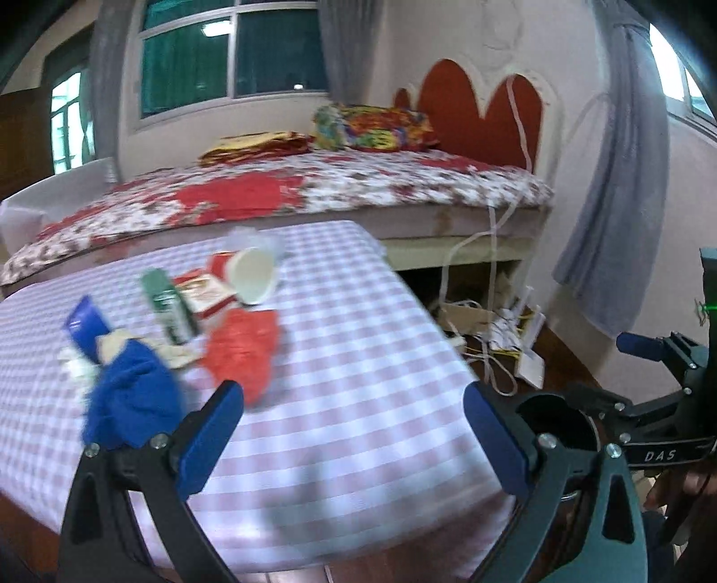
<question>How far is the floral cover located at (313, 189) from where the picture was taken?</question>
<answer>around 21.8 inches</answer>
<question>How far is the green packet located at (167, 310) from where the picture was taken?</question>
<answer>around 9.4 inches</answer>
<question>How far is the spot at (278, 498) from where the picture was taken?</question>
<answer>around 5.8 inches</answer>
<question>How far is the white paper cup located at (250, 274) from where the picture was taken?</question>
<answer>around 12.0 inches</answer>
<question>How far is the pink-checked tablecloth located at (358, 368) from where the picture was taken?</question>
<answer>around 9.6 inches</answer>
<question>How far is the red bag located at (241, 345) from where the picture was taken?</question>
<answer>around 8.2 inches</answer>
